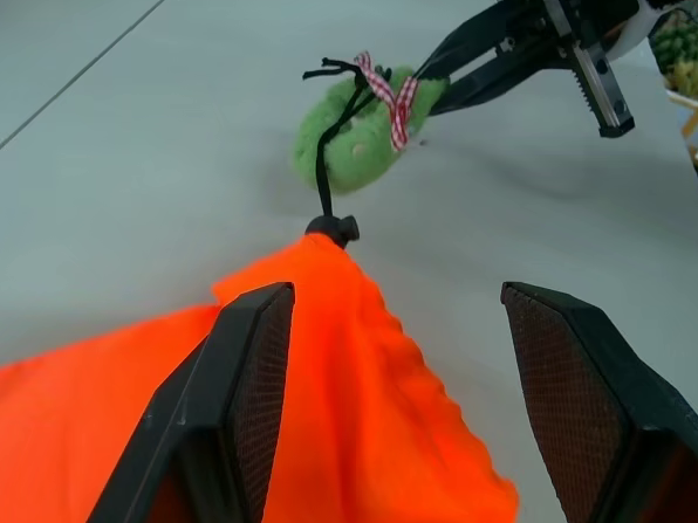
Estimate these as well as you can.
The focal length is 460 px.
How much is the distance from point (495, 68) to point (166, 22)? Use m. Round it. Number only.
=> 0.21
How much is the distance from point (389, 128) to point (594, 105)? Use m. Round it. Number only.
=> 0.10
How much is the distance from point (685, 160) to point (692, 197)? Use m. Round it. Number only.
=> 0.04
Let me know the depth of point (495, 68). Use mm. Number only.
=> 202
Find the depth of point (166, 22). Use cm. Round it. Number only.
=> 29
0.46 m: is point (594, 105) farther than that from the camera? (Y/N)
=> N.
